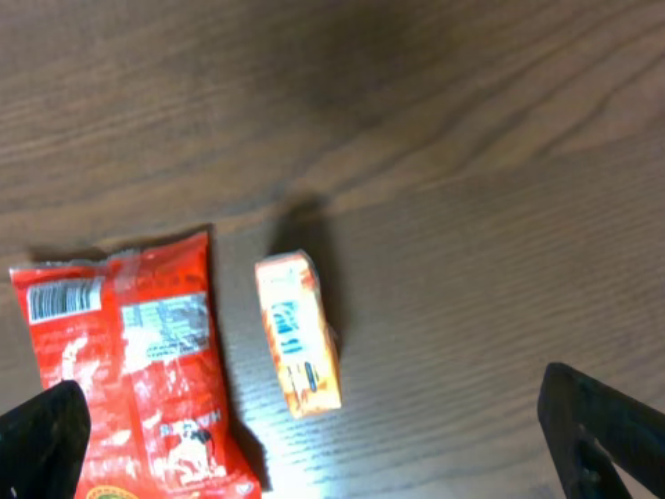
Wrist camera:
[INFO] viewer distance to pixel [225, 265]: 258 mm
[INFO] camera depth of pixel [421, 247]: 262 mm
[INFO] pixel [360, 178] z distance from camera: 260 mm
